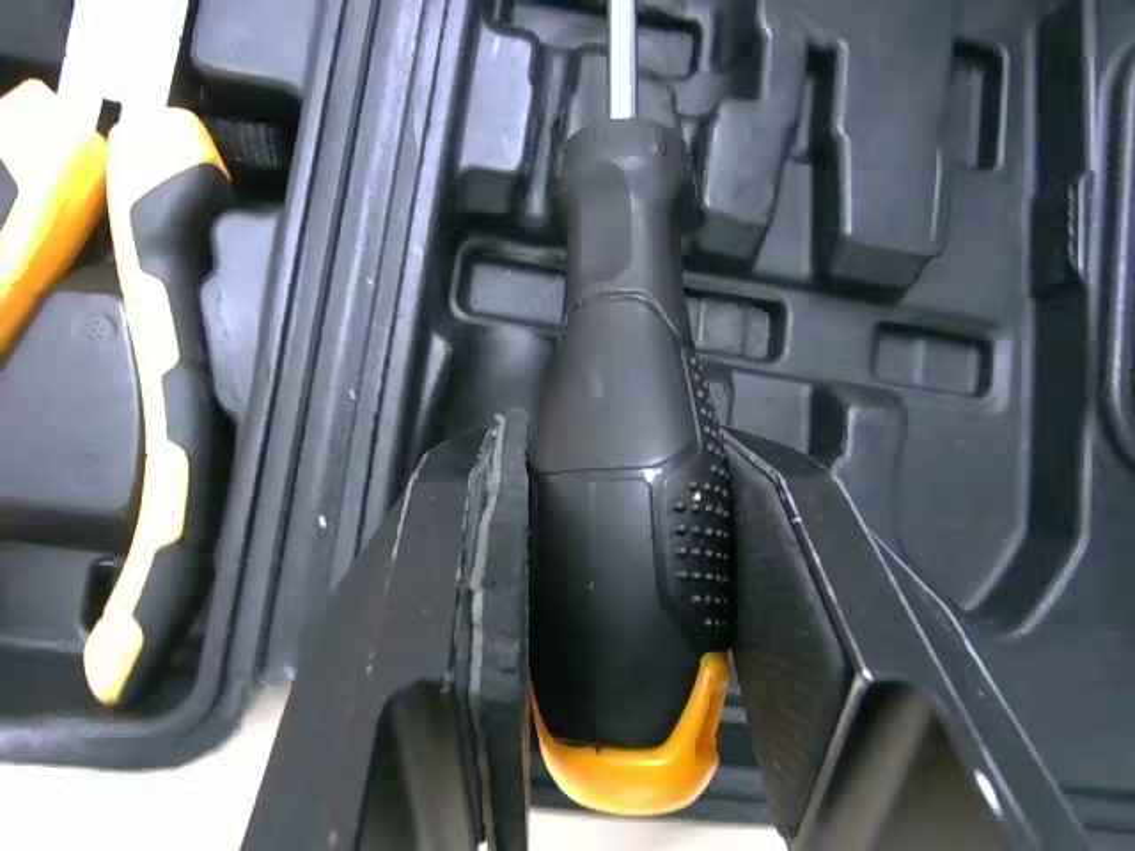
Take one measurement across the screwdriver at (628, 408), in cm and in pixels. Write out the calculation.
Physical size: about 2.1 cm
Opposite edges: (539, 409), (713, 408)
Size in pixels = sqrt((713 - 539)^2 + (409 - 408)^2) = 174 px
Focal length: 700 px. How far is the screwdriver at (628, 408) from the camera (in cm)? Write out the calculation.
Depth = focal length * physical size / size in pixels = 700 * 2.1 / 174 = 8.4 cm
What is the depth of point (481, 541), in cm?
6.7
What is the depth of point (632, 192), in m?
0.097
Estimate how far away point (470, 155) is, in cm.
11.9
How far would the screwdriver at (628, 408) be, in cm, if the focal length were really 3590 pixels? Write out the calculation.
Depth = focal length * physical size / size in pixels = 3590 * 2.1 / 174 = 43.3 cm
